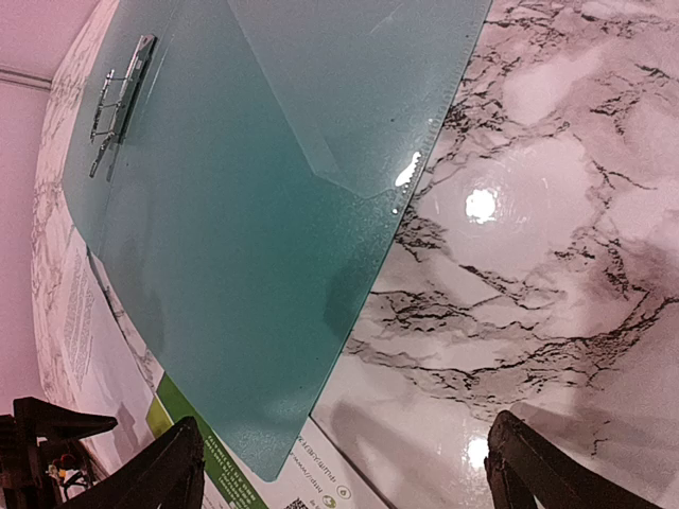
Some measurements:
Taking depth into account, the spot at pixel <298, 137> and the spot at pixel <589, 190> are 114 mm apart.
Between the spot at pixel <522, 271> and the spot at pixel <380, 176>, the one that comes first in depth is the spot at pixel <522, 271>.
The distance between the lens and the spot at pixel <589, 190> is 89 mm.
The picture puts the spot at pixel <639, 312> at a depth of 80 mm.
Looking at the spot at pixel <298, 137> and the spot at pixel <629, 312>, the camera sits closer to the spot at pixel <629, 312>.
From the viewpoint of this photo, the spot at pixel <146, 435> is 235 mm away.
